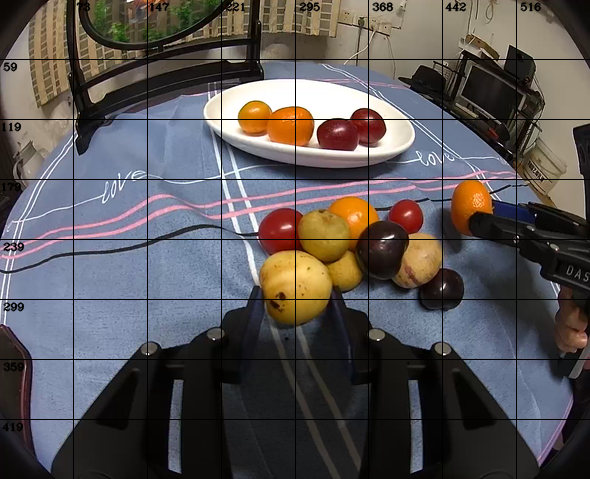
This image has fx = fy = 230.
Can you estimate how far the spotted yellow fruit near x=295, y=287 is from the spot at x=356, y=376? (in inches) Between the spot at x=356, y=376 and the spotted yellow fruit near x=295, y=287, the distance is 1.9 inches.
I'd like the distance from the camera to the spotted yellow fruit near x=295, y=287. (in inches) The depth of the spotted yellow fruit near x=295, y=287 is 4.0 inches.
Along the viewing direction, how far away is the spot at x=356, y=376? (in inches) The distance from the camera to the spot at x=356, y=376 is 2.5 inches.
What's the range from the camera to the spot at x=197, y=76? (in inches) Looking through the camera, the spot at x=197, y=76 is about 12.1 inches away.
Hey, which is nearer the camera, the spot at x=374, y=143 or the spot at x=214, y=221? The nearer to the camera, of the spot at x=374, y=143 and the spot at x=214, y=221, is the spot at x=214, y=221.
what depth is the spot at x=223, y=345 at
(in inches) The depth at the spot at x=223, y=345 is 2.9 inches.
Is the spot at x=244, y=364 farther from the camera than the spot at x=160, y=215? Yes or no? no
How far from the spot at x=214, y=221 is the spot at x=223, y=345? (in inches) Measured in 3D, the distance from the spot at x=223, y=345 to the spot at x=214, y=221 is 3.9 inches.
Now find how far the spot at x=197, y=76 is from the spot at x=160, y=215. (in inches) Measured in 3D, the distance from the spot at x=160, y=215 to the spot at x=197, y=76 is 12.8 inches.
